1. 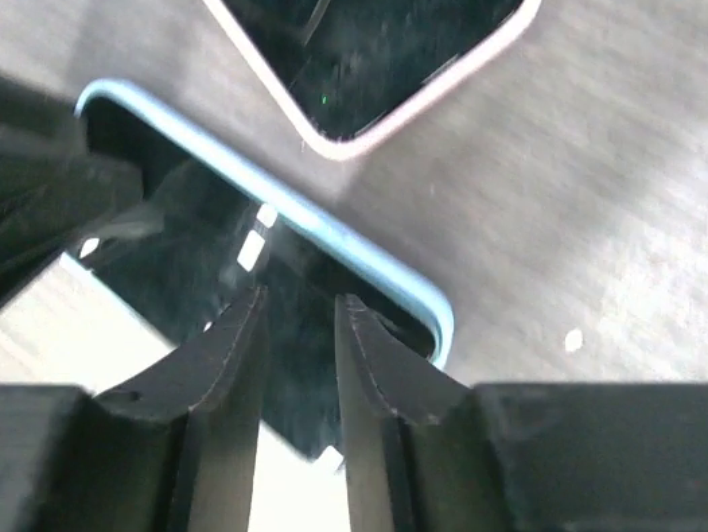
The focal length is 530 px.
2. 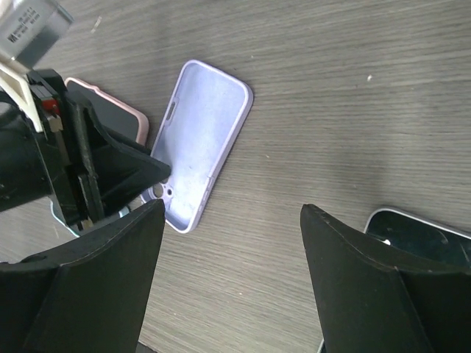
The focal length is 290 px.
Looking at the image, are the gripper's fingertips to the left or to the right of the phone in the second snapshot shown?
right
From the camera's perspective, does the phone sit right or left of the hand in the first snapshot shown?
left
